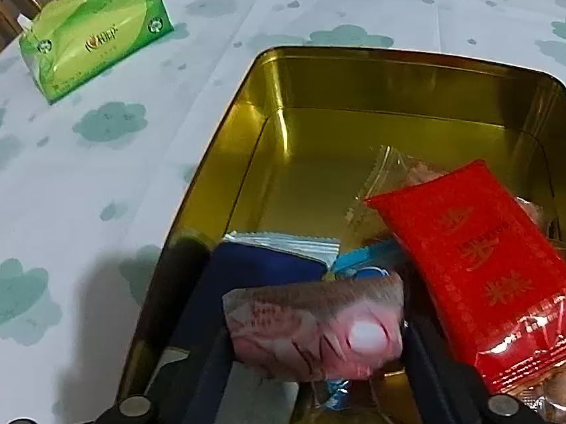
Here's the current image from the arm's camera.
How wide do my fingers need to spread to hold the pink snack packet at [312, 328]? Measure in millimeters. Just about 27 mm.
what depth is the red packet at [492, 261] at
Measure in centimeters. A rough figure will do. Estimated at 14 cm.
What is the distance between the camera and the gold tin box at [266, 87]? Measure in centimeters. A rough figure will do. Estimated at 23 cm.
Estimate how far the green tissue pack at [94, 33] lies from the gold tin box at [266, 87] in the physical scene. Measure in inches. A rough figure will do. About 8 in apart.
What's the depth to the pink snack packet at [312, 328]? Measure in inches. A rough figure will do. Its depth is about 4 in.
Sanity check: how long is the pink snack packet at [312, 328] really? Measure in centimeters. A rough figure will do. My estimate is 4 cm.
